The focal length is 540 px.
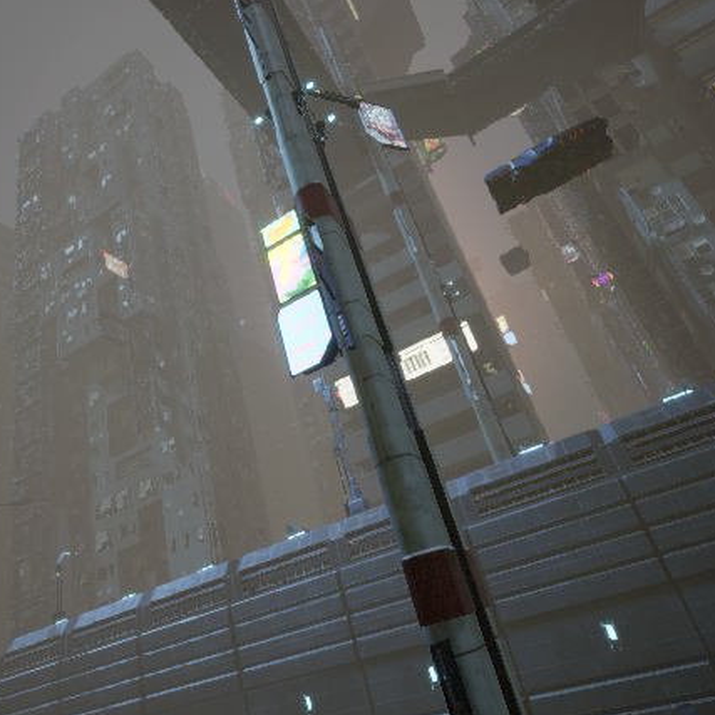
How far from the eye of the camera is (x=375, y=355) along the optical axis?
37.0ft

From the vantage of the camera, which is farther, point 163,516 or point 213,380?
point 213,380

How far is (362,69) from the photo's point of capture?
49.1 m

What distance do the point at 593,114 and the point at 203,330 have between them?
138 feet

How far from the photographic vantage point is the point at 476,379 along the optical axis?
2631 cm

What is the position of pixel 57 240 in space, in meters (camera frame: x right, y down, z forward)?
(-39.28, -15.25, 67.76)

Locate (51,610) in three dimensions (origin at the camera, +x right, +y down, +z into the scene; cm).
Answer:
(-2806, 2308, 4653)

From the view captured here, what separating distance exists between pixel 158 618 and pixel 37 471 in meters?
32.7

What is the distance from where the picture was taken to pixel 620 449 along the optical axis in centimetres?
2063

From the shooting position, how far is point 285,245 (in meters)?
14.1

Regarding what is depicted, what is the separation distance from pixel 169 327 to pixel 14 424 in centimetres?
2447

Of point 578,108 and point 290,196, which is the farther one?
point 290,196

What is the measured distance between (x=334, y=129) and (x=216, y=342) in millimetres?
28292

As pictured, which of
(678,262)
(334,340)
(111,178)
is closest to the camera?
(334,340)

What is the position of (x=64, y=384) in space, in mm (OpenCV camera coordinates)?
(-32966, 3030, 57843)

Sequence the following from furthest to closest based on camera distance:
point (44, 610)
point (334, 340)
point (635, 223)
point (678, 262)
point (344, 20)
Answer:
1. point (344, 20)
2. point (44, 610)
3. point (635, 223)
4. point (678, 262)
5. point (334, 340)

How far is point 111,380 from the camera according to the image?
54843mm

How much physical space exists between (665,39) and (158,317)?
46.3 metres

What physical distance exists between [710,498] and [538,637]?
24.9 ft

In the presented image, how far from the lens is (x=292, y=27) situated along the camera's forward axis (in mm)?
32731

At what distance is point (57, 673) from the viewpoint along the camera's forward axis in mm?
27997

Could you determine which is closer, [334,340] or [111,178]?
[334,340]

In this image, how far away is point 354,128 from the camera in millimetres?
36348
